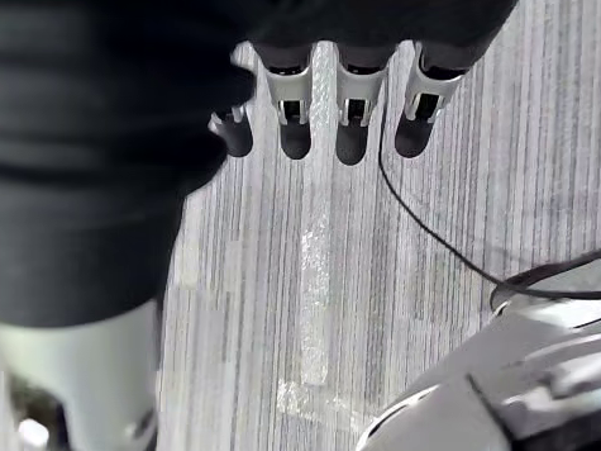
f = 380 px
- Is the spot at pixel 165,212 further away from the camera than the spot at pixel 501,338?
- no
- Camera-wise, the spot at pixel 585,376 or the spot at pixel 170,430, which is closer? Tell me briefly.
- Closer: the spot at pixel 585,376
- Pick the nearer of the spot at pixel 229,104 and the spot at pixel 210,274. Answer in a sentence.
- The spot at pixel 229,104 is the nearer one.
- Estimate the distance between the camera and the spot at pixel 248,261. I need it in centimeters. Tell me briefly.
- Looks like 68.5 cm.
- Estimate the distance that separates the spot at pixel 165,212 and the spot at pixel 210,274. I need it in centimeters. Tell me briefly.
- About 68.8 cm.
